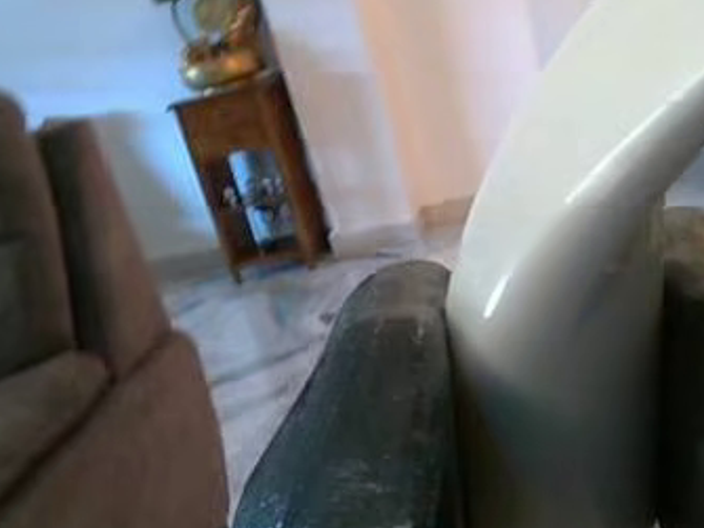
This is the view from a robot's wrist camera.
Q: I need the actual distance from the spot at <644, 278> to the spot at <585, 362>, not the on-screen one. (in inches) Format: JSON
A: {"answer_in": 0.3}
Q: Find the distance between the spot at <627, 411> and the spot at <490, 482>. (in inches) Format: JSON
A: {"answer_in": 0.6}
Q: What is the depth value of the spot at <492, 394> in inches? Format: JSON
A: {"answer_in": 2.8}
Q: Need depth of the spot at <627, 411> from the camera. (in inches) Format: JSON
A: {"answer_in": 2.8}
Q: the depth at the spot at <490, 482> in inches? Format: JSON
A: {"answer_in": 3.0}
